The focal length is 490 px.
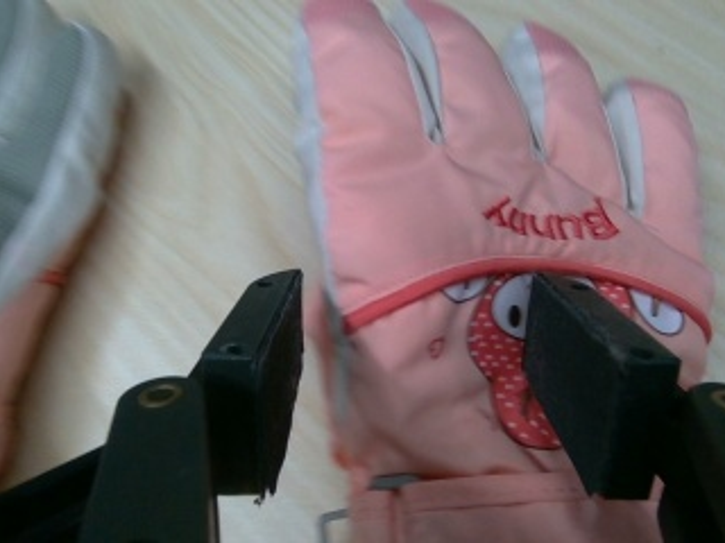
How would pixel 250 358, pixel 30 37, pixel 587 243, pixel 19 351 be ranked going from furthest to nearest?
pixel 30 37, pixel 19 351, pixel 587 243, pixel 250 358

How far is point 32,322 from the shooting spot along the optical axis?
14.4cm

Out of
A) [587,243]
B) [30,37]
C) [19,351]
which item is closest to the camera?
[587,243]

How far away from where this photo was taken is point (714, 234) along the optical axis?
5.62 inches

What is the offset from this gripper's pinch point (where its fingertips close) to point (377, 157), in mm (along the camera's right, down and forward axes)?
(-6, -36, 4)

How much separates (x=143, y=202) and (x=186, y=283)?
3.5 cm

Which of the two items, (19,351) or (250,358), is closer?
(250,358)

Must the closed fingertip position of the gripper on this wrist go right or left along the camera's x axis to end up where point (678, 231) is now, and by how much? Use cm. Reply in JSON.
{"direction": "right", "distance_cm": 7.1}

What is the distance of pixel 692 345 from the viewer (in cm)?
10.9

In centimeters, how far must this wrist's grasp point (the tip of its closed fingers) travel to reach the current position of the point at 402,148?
3.8

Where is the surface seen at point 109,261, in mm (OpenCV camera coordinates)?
(-83, -3, 162)

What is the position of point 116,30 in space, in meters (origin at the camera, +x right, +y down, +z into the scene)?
(-0.097, -0.096, 0.195)

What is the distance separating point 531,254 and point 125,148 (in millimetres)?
145

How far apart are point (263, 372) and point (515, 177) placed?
0.260ft

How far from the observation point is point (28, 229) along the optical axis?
141 mm

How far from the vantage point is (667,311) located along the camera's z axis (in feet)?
0.356

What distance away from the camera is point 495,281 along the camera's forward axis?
107 millimetres

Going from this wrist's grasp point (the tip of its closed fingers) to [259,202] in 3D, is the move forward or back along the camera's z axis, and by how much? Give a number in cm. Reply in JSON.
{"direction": "forward", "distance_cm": 5.1}

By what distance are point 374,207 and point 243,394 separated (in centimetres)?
5.7

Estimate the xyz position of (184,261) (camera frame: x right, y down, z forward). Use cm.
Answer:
(-5.7, -0.3, 15.9)

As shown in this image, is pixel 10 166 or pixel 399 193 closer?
pixel 399 193

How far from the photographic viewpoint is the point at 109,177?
173 millimetres

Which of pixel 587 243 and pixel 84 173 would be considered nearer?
pixel 587 243

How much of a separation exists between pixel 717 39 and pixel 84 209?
21.3 cm

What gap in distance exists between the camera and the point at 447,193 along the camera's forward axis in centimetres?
11.3

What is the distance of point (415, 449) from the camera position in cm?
9.8

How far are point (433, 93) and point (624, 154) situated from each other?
5.7cm
